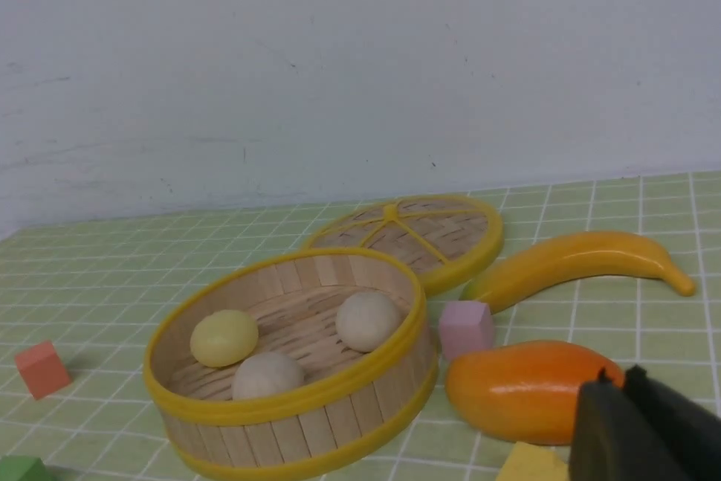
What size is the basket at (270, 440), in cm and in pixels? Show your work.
Physical span: about 20.2 cm
Edge pixels: (163, 418), (426, 315)
Span in pixels = sqrt((426 - 163)^2 + (418 - 315)^2) = 282 px
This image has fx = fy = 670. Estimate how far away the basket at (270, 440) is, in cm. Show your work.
Distance = focal length * physical span / span in pixels = 670 * 20.2 / 282 = 48.0 cm
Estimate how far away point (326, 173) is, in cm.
89.1
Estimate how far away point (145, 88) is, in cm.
91.3
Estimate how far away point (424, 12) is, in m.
0.737
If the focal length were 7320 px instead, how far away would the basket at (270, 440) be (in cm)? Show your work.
Distance = focal length * physical span / span in pixels = 7320 * 20.2 / 282 = 524.3 cm
